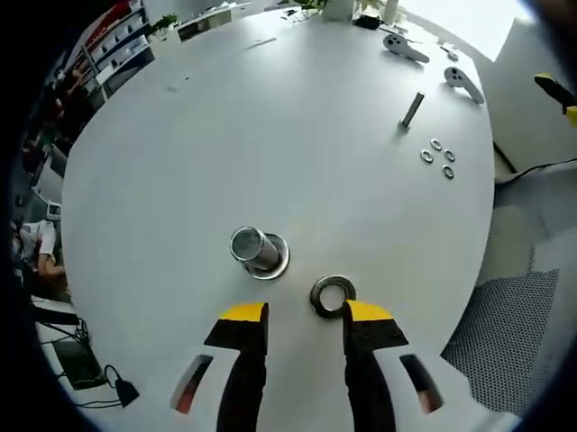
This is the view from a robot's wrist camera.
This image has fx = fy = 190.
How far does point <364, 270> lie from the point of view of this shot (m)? 0.148
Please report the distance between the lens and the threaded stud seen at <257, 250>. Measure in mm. 88
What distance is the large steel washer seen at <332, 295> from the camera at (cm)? 14.2
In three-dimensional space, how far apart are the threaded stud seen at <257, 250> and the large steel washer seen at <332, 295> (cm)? 8.4
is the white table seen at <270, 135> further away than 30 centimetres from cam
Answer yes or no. no
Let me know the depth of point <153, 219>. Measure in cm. 16.3
